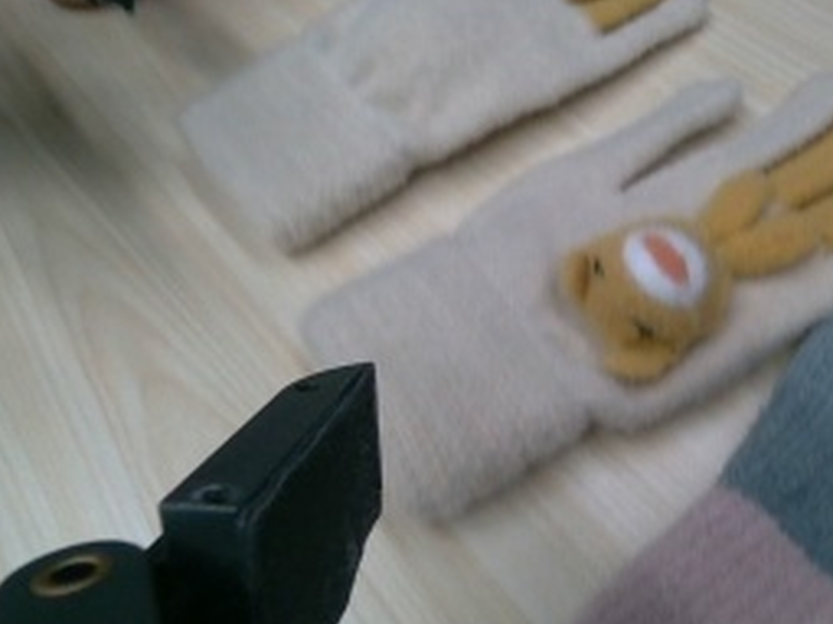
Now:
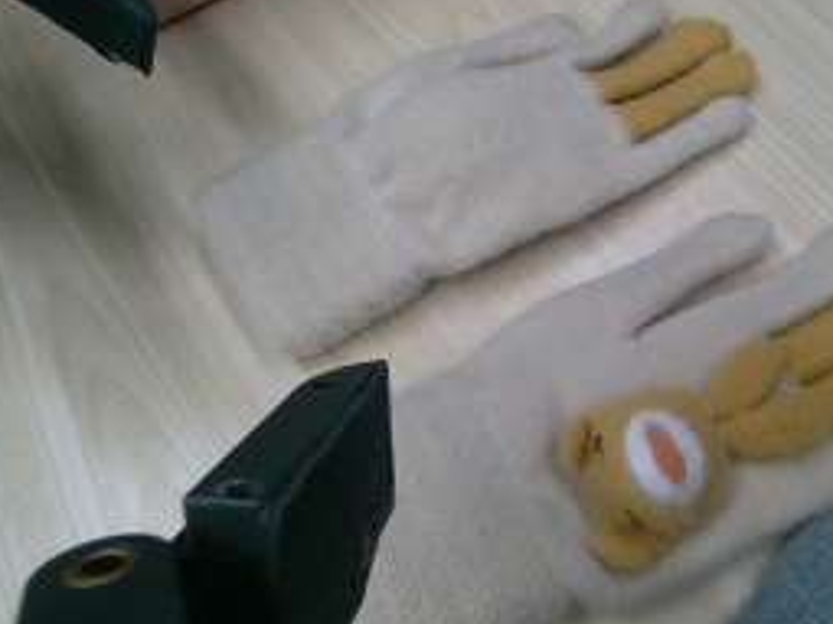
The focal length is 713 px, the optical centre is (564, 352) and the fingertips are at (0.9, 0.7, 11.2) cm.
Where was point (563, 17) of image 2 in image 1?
out of view
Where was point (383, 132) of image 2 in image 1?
[357, 38]
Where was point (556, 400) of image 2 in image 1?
[551, 246]
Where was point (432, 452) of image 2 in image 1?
[433, 300]
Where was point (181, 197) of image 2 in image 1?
[162, 129]
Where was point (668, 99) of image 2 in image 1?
out of view
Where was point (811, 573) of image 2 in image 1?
[826, 370]
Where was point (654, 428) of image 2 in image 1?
[652, 237]
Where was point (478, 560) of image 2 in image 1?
[489, 386]
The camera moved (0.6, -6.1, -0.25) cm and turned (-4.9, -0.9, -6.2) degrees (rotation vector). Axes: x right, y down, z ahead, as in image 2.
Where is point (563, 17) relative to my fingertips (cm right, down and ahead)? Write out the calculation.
Match in image 1: out of view, so can't triangulate
Estimated depth ~ 27.9 cm
Right of the camera = (x - centre x) * depth / focal length = (563 - 564) * 27.9 / 713 = 0.0 cm
Down from the camera = (y - centre y) * depth / focal length = (17 - 352) * 27.9 / 713 = -13.1 cm
Offset = (right, down, depth) - fingertips = (0.0, -13.1, 27.9) - (0.9, 0.7, 11.2) = (-0.9, -13.8, 16.7) cm
Would the fingertips close on that exact spot? no
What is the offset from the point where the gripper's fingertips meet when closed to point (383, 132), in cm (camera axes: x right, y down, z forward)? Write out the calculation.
Match in image 1: (357, 38)
Lens distortion: small
With the camera's turn undone = (357, 38) rotated by (4.9, 0.9, 6.2) degrees = (400, -57)
Disparity in y = -57 - 132 = -189 px
Pixels from centre = -57 - 352 = -409 px
Depth = (focal length * move down - pixels from centre * move ahead) / disparity = (713 * (-6.1) - (-409) * (-0.25)) / (-189) = (-4349.3 - 102.25) / (-189) = -4451.55 / (-189) = 23.6 cm
Right of the camera = (x - centre x) * depth / focal length = (383 - 564) * 23.6 / 713 = -6.0 cm
Down from the camera = (y - centre y) * depth / focal length = (132 - 352) * 23.6 / 713 = -7.3 cm
Offset = (right, down, depth) - fingertips = (-6.0, -7.3, 23.6) - (0.9, 0.7, 11.2) = (-6.9, -8.0, 12.4) cm
Would the fingertips close on that exact spot? no
